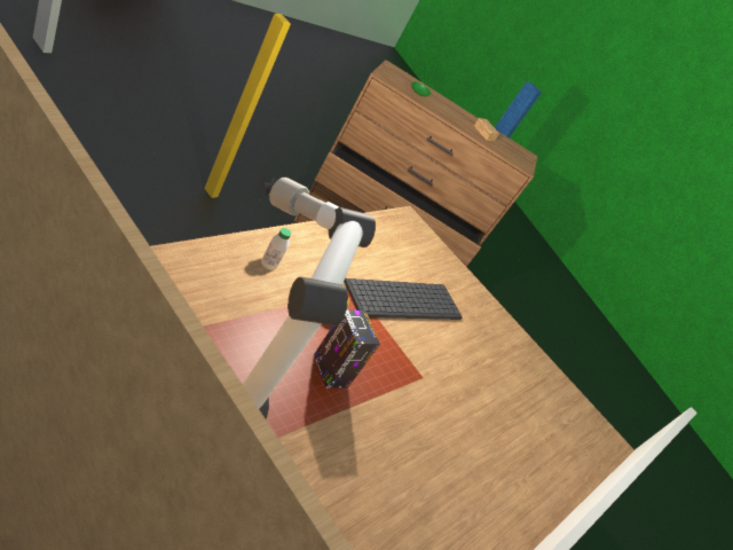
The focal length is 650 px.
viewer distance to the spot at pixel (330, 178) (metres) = 2.71
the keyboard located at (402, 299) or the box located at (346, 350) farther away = keyboard
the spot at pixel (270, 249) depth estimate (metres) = 1.64
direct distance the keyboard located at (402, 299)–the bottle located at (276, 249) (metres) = 0.40
